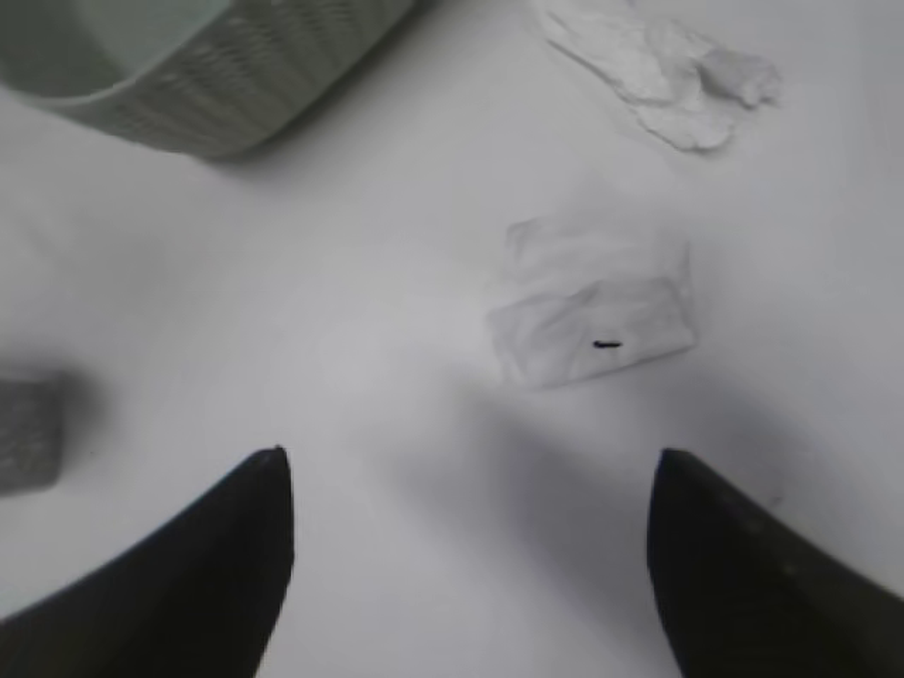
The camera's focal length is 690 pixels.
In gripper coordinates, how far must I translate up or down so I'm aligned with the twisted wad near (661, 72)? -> up by 0.068 m
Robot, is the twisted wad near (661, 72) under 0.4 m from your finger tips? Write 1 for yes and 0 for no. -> 1
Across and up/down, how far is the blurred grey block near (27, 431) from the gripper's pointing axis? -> left by 0.143 m and down by 0.042 m
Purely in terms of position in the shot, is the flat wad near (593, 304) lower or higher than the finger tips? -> higher
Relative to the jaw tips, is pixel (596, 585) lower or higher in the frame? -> lower
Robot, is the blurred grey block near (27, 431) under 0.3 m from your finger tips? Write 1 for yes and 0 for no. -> 1
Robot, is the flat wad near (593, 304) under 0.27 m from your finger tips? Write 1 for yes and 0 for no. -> 1
